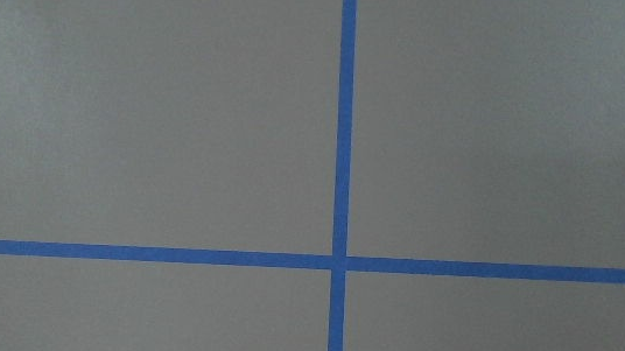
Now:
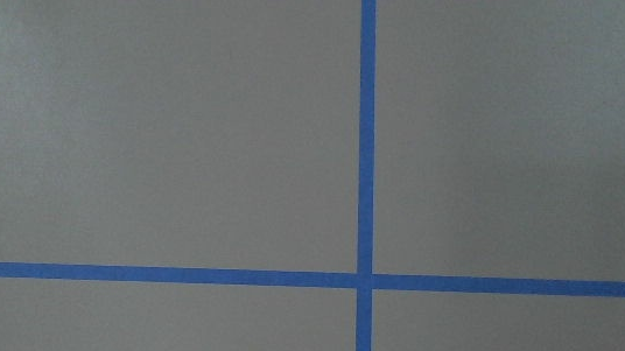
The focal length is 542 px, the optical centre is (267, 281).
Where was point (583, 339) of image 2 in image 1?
[544, 322]
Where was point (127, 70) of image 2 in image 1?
[118, 58]
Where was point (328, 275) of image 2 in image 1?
[304, 257]
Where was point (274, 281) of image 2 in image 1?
[253, 262]
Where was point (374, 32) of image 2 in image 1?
[354, 26]
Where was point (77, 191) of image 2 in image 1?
[68, 173]
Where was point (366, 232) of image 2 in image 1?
[342, 217]
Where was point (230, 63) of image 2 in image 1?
[216, 53]
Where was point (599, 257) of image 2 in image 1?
[562, 244]
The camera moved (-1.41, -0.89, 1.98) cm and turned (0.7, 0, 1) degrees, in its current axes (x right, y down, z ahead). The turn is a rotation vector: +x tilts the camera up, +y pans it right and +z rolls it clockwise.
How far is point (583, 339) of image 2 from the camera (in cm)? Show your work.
In image 1: (544, 322)
Lens distortion: small
With the camera's turn undone = (544, 322) rotated by (-0.7, 0, -1) degrees = (545, 324)
Parallax in x = 545 − 583 = -38 px
Pixels from centre = 545 − 267 = 278 px
Depth = (focal length × move right − pixels from centre × move ahead) ÷ parallax = (542 × (-1.41) − 278 × 1.98) ÷ (-38) = (-764.22 − 550.44) ÷ (-38) = -1314.66 ÷ (-38) = 34.6 cm
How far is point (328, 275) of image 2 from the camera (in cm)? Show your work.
In image 1: (304, 257)
Lens distortion: small
With the camera's turn undone = (304, 257) rotated by (-0.7, 0, -1) degrees = (304, 263)
Parallax in x = 304 − 328 = -24 px
Pixels from centre = 304 − 267 = 37 px
Depth = (focal length × move right − pixels from centre × move ahead) ÷ parallax = (542 × (-1.41) − 37 × 1.98) ÷ (-24) = (-764.22 − 73.26) ÷ (-24) = -837.48 ÷ (-24) = 34.9 cm
